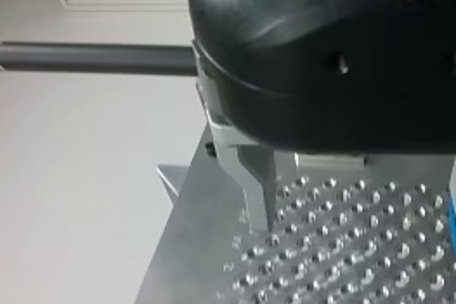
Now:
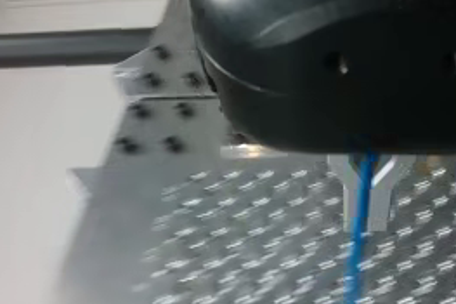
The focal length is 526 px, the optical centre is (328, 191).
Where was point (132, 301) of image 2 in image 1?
[220, 279]
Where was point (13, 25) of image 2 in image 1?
[74, 28]
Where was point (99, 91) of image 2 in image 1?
[152, 96]
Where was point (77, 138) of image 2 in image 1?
[128, 138]
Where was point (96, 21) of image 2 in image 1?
[152, 30]
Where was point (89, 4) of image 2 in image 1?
[147, 13]
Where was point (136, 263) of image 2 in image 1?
[223, 248]
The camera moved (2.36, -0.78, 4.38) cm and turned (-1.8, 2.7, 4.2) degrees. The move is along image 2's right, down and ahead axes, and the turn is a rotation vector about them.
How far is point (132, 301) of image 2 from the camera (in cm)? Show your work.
In image 1: (220, 279)
Lens distortion: small
Corrected for the turn = (220, 279) rotated by (1.8, -2.7, -4.2) degrees = (201, 272)
Parallax in x = 201 - 132 = 69 px
Pixels from centre = 201 - 328 = -127 px
Depth = (focal length * move right - pixels from centre * move ahead) / parallax = (526 * 2.36 - (-127) * 4.38) / 69 = (1241.36 - (-556.26)) / 69 = 1797.62 / 69 = 26.1 cm
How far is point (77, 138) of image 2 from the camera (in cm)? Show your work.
In image 1: (128, 138)
Lens distortion: small
Corrected for the turn = (128, 138) rotated by (1.8, -2.7, -4.2) degrees = (94, 136)
Parallax in x = 94 - 77 = 17 px
Pixels from centre = 94 - 328 = -234 px
Depth = (focal length * move right - pixels from centre * move ahead) / parallax = (526 * 2.36 - (-234) * 4.38) / 17 = (1241.36 - (-1024.92)) / 17 = 2266.28 / 17 = 133.3 cm
